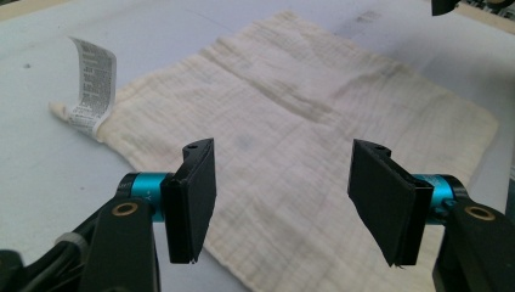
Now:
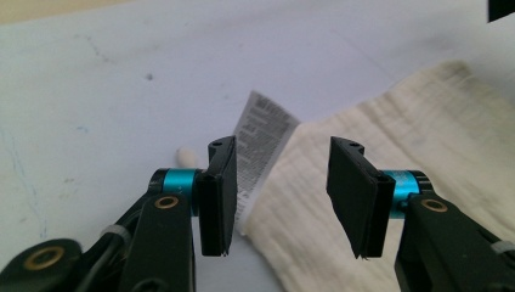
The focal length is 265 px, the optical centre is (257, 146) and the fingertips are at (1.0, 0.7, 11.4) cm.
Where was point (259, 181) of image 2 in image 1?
[109, 107]
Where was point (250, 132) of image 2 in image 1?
[90, 72]
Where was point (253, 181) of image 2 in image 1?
[104, 108]
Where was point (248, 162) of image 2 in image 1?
[98, 96]
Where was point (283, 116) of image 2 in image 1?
[103, 53]
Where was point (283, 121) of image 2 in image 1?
[106, 56]
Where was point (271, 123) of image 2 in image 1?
[100, 61]
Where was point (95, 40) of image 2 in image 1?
out of view
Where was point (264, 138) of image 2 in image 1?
[100, 74]
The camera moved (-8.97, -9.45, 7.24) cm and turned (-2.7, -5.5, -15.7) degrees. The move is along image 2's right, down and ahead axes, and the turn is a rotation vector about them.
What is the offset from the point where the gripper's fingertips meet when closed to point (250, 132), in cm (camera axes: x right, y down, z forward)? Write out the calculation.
Match in image 1: (90, 72)
Lens distortion: small
Without the rotation = (90, 72) rotated by (2.7, 5.5, 15.7) degrees = (147, 25)
Disparity in y = 25 - 132 = -107 px
Pixels from centre = 25 - 146 = -121 px
Depth = (focal length * move down - pixels from centre * move ahead) / disparity = (265 * (-9.45) - (-121) * 7.24) / (-107) = (-2504.25 - (-876.04)) / (-107) = -1628.21 / (-107) = 15.2 cm
Right of the camera = (x - centre x) * depth / focal length = (250 - 257) * 15.2 / 265 = -0.4 cm
Down from the camera = (y - centre y) * depth / focal length = (132 - 146) * 15.2 / 265 = -0.8 cm
Offset = (right, down, depth) - fingertips = (-0.4, -0.8, 15.2) - (1.0, 0.7, 11.4) = (-1.4, -1.5, 3.8) cm
Is that point where the fingertips would close? no
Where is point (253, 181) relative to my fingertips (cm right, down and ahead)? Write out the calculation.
Match in image 1: (104, 108)
Lens distortion: small
Without the rotation = (104, 108) rotated by (2.7, 5.5, 15.7) degrees = (151, 62)
Disparity in y = 62 - 181 = -119 px
Pixels from centre = 62 - 146 = -84 px
Depth = (focal length * move down - pixels from centre * move ahead) / disparity = (265 * (-9.45) - (-84) * 7.24) / (-119) = (-2504.25 - (-608.16)) / (-119) = -1896.09 / (-119) = 15.9 cm
Right of the camera = (x - centre x) * depth / focal length = (253 - 257) * 15.9 / 265 = -0.2 cm
Down from the camera = (y - centre y) * depth / focal length = (181 - 146) * 15.9 / 265 = 2.1 cm
Offset = (right, down, depth) - fingertips = (-0.2, 2.1, 15.9) - (1.0, 0.7, 11.4) = (-1.2, 1.4, 4.5) cm
Is that point where the fingertips would close? no
